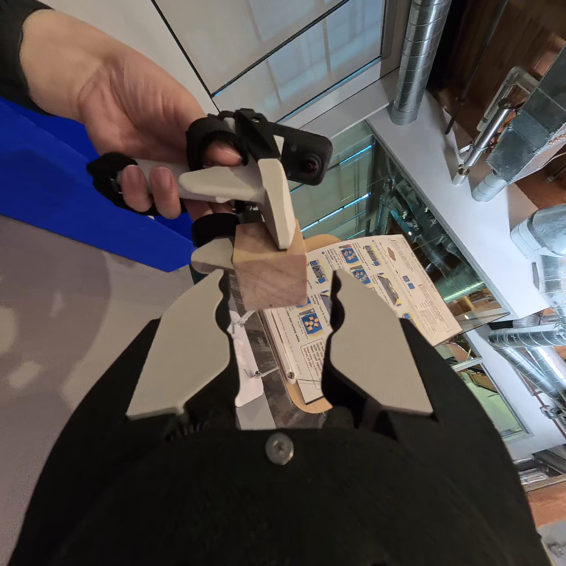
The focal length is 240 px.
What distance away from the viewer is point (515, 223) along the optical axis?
7.926ft

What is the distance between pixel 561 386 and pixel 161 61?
16.741 feet

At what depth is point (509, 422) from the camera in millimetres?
3256

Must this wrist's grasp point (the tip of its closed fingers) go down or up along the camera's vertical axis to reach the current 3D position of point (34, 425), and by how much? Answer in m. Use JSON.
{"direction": "down", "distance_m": 0.127}

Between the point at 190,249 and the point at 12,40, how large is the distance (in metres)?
0.281

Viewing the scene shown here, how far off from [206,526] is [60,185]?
316mm

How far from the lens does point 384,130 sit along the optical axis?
3.056 meters

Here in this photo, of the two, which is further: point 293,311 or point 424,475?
point 293,311

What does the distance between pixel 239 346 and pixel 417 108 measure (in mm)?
3590

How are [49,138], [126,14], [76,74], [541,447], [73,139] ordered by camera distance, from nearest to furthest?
[76,74]
[49,138]
[73,139]
[126,14]
[541,447]

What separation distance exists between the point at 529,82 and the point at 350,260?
8.350 ft

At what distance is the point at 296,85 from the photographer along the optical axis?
2.835 metres

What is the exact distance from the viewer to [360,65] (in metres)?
2.924

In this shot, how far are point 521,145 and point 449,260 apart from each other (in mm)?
2487

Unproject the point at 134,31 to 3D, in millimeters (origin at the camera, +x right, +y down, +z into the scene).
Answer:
(-1208, -2053, 1937)

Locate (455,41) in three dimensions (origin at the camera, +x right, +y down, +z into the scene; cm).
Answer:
(190.6, -268.0, 263.1)

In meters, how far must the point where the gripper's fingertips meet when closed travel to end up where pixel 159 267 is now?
0.373

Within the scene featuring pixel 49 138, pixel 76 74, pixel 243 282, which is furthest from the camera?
pixel 49 138

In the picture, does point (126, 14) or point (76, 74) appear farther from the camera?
point (126, 14)

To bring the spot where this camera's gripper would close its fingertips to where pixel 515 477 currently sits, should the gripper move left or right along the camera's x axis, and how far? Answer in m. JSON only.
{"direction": "right", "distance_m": 0.049}

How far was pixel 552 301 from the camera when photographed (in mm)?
2063

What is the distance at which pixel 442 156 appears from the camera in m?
2.775

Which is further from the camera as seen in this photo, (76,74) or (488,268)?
(488,268)

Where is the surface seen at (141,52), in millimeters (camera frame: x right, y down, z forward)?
(-1222, -1996, 2053)

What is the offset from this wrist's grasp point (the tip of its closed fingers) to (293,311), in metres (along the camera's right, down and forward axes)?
(0.023, 0.065, 0.338)

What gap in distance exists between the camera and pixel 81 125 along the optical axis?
36.6 centimetres

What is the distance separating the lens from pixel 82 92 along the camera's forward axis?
155 millimetres
